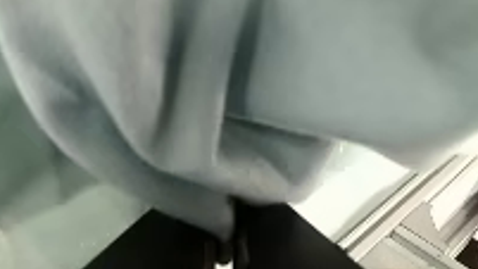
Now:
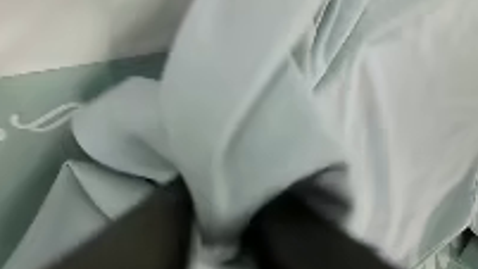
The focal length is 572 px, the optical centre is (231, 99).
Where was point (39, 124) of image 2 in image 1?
out of view
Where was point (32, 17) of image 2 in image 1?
out of view
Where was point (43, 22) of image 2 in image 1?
out of view
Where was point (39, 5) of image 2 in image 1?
out of view
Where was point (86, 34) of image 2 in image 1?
out of view
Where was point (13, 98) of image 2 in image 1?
out of view
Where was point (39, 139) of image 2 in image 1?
out of view
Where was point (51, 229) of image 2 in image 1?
out of view
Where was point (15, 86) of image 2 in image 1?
out of view
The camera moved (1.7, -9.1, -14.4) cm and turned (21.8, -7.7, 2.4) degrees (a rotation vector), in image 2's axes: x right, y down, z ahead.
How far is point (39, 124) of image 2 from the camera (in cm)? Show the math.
Match in image 1: out of view, so can't triangulate
Estimated depth: about 22.1 cm
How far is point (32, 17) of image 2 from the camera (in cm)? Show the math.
Match in image 1: out of view, so can't triangulate
Estimated depth: about 21.4 cm
